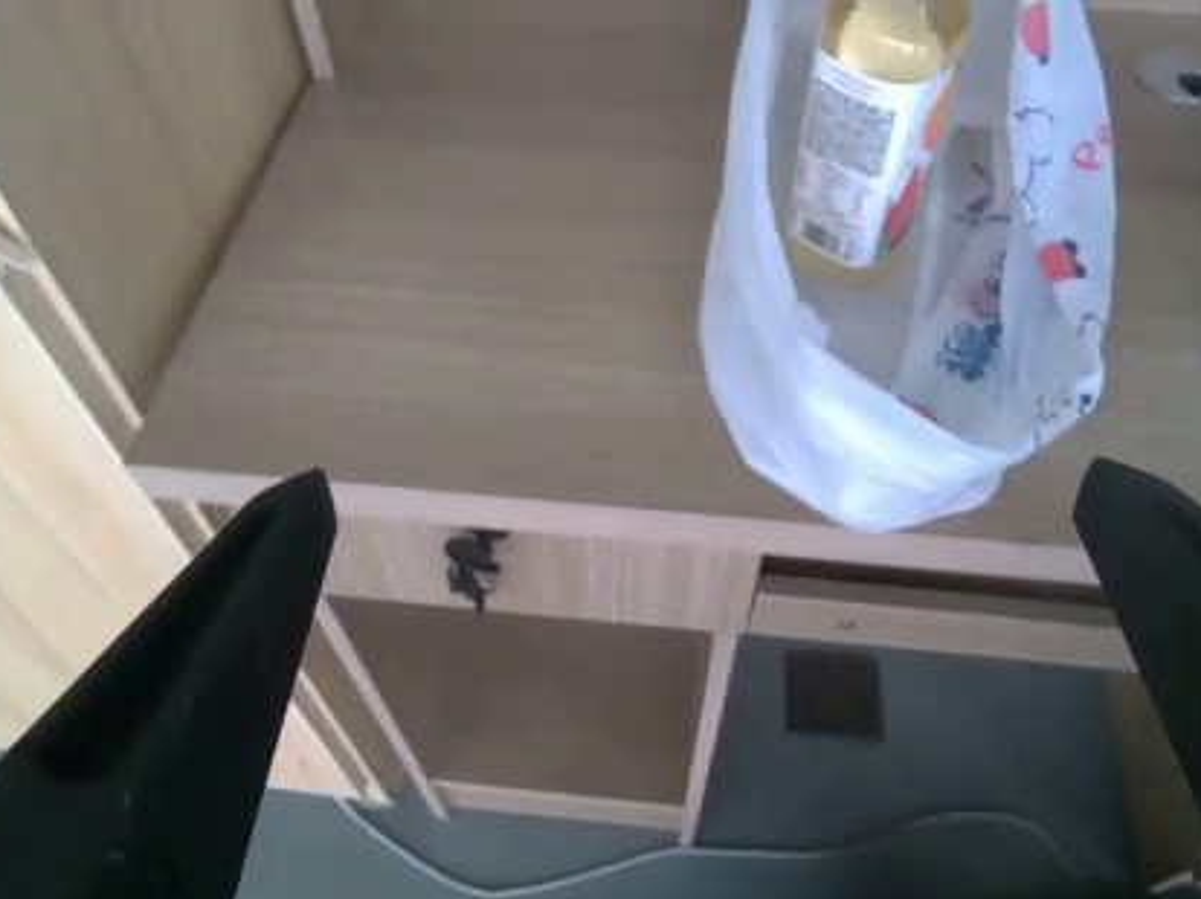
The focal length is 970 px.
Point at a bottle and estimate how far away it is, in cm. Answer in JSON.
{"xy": [871, 131], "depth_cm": 46.9}
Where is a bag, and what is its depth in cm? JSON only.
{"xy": [903, 291], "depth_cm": 54.4}
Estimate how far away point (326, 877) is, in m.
1.08
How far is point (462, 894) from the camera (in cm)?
107.1
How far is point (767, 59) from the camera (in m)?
0.46
